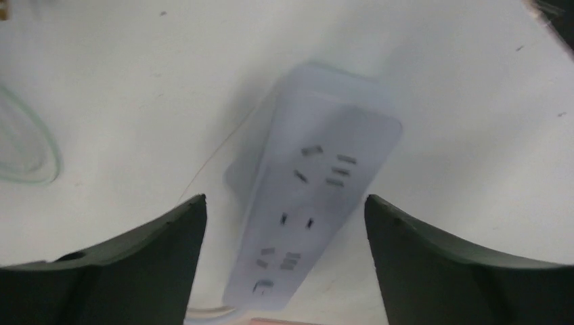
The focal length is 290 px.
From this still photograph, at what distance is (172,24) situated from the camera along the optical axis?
12.2 centimetres

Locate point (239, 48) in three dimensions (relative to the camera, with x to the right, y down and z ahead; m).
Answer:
(-0.021, -0.048, 0.123)

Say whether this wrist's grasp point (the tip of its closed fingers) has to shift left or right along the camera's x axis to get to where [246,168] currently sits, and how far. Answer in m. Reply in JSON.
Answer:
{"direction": "left", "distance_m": 0.022}

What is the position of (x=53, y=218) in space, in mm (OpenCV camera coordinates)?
(-200, 47, 244)

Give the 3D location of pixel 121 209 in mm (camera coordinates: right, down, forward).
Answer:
(-125, 35, 216)

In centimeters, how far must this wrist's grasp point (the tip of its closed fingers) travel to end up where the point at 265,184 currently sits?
1.6

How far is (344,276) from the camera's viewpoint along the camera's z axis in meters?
0.211

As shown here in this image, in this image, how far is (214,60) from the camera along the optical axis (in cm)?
12.9

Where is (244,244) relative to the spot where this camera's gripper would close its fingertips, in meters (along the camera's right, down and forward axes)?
(-0.028, 0.035, 0.044)

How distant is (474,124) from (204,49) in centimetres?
12.0

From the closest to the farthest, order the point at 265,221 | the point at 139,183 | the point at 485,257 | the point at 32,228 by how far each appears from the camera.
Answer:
the point at 485,257, the point at 265,221, the point at 139,183, the point at 32,228

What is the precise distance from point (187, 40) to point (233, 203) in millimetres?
99

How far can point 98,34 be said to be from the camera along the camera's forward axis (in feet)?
0.430

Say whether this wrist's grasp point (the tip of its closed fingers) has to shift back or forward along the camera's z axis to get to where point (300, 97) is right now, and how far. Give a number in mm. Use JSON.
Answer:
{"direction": "back", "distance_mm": 22}

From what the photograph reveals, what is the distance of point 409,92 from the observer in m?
0.121

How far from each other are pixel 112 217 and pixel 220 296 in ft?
0.395

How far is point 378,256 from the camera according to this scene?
125 millimetres

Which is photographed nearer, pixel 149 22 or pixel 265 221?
pixel 149 22

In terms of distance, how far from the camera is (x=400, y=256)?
0.102 meters

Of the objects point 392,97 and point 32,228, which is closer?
point 392,97

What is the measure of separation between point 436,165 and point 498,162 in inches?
1.01

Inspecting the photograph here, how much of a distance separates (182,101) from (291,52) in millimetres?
62

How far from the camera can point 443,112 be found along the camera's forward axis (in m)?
0.122

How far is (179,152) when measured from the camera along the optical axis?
0.168 metres

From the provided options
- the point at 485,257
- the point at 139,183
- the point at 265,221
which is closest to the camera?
the point at 485,257

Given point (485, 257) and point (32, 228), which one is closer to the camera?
point (485, 257)

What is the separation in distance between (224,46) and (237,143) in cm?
5.0
